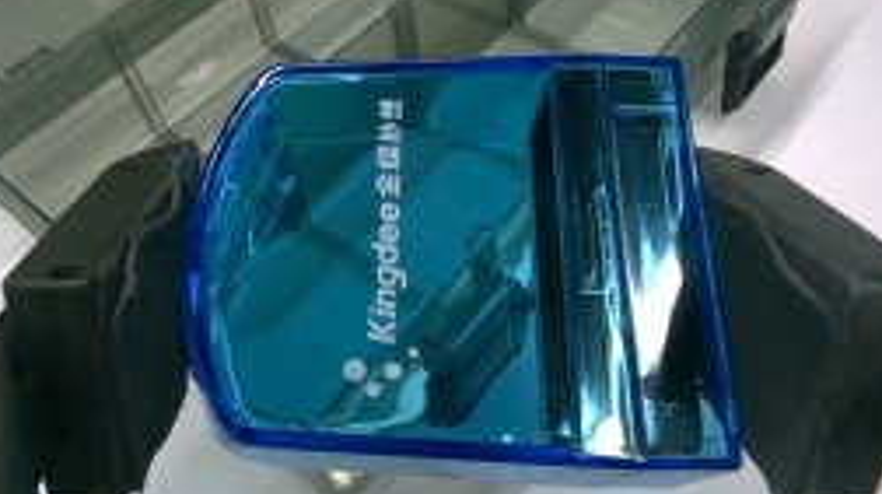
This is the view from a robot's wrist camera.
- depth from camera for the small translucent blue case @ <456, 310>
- The small translucent blue case @ <456, 310> sits about 8.7 centimeters away.
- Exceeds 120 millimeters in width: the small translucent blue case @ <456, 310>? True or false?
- False
